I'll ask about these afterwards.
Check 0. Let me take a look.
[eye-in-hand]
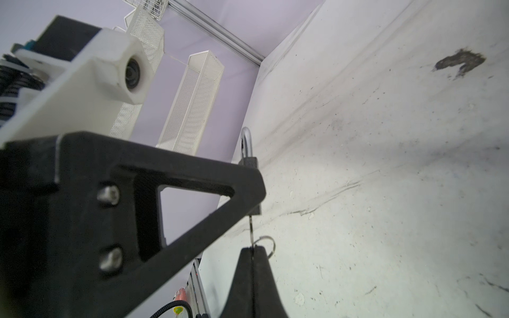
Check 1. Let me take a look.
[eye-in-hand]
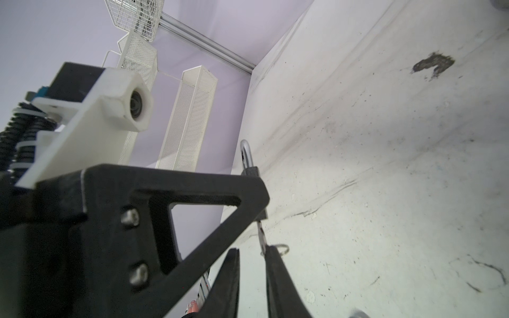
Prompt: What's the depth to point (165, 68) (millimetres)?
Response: 598

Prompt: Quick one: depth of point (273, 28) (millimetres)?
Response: 541

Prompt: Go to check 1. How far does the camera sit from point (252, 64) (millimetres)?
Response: 715

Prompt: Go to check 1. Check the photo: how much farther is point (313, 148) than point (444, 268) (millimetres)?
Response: 156

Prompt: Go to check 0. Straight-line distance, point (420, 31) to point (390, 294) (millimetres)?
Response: 250

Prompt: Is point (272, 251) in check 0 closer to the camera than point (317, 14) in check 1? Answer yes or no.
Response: Yes

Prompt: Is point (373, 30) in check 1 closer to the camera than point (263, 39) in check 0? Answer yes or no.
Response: Yes

